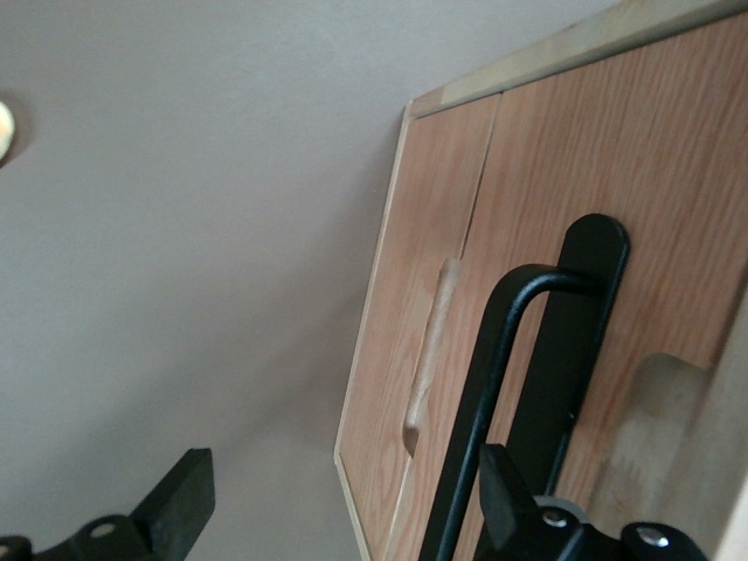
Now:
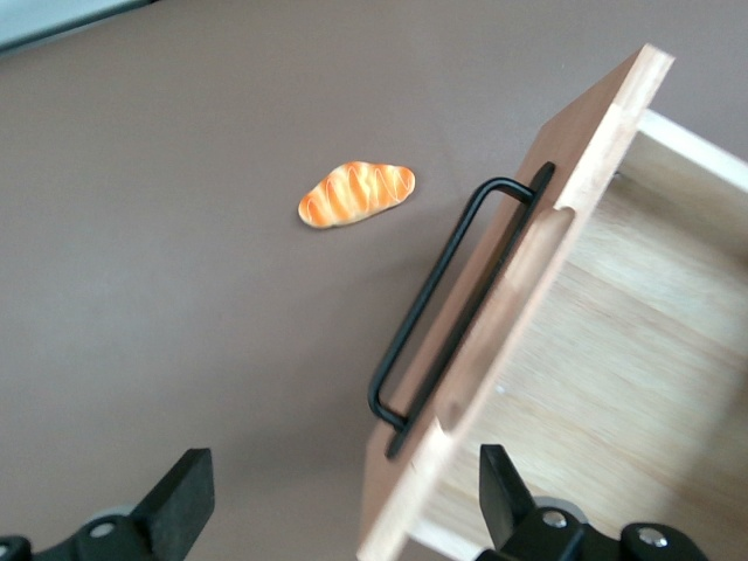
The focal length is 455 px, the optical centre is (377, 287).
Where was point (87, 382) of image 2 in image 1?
out of view
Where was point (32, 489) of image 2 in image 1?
out of view
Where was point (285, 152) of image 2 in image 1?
out of view
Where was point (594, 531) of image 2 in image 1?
on the gripper
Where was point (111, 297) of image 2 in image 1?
out of view
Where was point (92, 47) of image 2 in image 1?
out of view
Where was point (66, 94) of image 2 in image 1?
out of view
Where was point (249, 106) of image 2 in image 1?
out of view
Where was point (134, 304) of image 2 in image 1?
out of view
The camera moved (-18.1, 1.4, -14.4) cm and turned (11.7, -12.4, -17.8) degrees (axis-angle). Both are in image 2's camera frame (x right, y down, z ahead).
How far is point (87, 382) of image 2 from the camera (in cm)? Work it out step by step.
In image 1: out of view, so can't triangulate
Depth: about 54.0 cm
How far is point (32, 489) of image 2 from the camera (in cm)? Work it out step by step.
In image 1: out of view, so can't triangulate
Depth: about 55.0 cm
